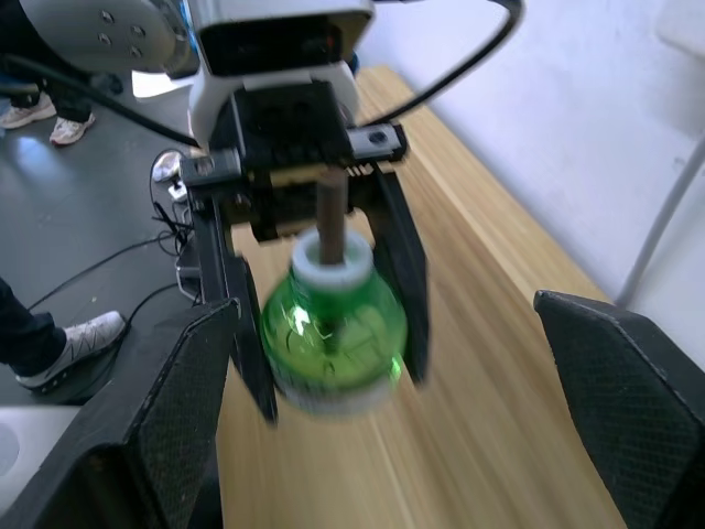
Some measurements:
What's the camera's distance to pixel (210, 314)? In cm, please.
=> ~8.8 cm.
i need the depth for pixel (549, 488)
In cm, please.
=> ~22.1 cm.
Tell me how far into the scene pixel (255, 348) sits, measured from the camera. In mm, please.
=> ~121 mm.
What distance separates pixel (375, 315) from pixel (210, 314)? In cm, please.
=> ~4.5 cm.
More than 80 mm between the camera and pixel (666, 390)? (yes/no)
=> No.
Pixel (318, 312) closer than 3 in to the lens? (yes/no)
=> No.
